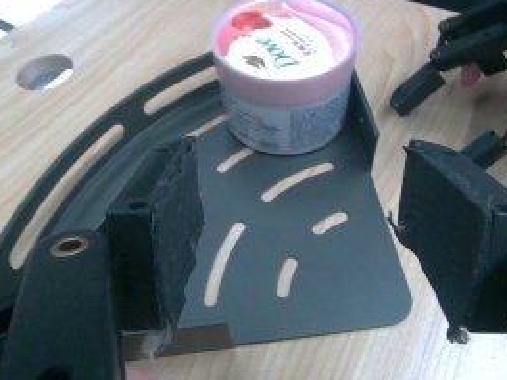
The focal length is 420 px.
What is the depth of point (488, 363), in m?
0.208
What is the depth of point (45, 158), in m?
0.309
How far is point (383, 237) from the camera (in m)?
0.254
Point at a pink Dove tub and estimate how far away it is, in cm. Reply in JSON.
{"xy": [285, 37], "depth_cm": 26.9}
